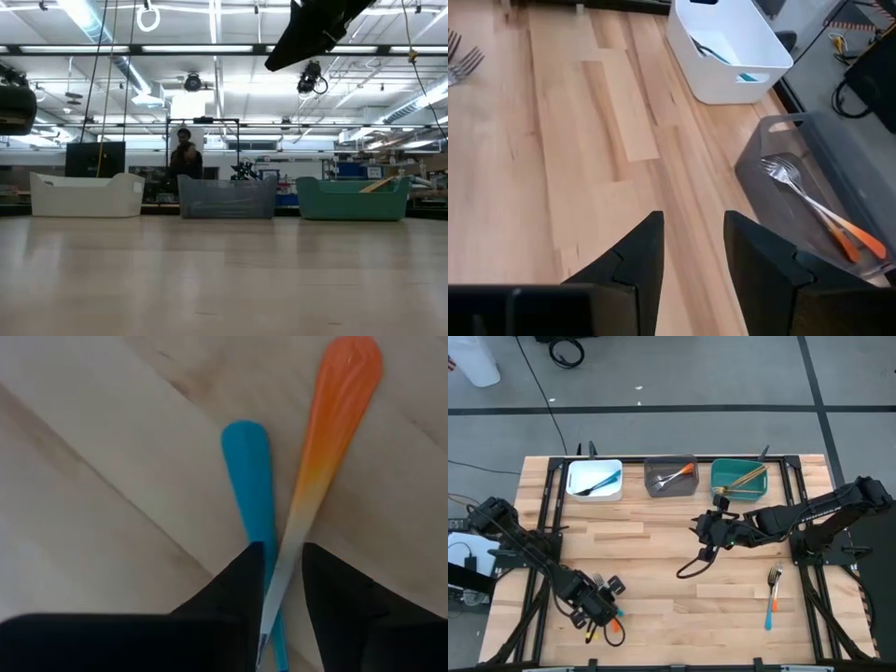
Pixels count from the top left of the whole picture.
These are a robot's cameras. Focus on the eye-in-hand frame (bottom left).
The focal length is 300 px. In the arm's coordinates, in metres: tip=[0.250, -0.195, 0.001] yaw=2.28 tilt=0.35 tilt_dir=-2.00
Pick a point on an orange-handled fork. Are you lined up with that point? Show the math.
Orange-handled fork: at (334, 424)
Where the gripper would land: (289, 555)
Gap right in the picture ~ 0.016 m
Gap up in the picture ~ 0.049 m
Picture right, in the arm's axes = (cos(yaw), sin(yaw)) = (cos(2.28), sin(2.28)) = (-0.651, 0.759)
Picture up, in the arm's axes = (-sin(yaw), cos(yaw)) = (-0.759, -0.651)
Move = gap right * picture right + gap up * picture up = 0.016 * (-0.651, 0.759) + 0.049 * (-0.759, -0.651) = (-0.048, -0.020) m
Target = tip + move = (0.250, -0.195) + (-0.048, -0.020) = (0.202, -0.215) m
Distance to move = sqrt((-0.048)**2 + (-0.020)**2) = 0.052 m
Lined up (within 0.02 m)? 0.052 >= 0.02, so no
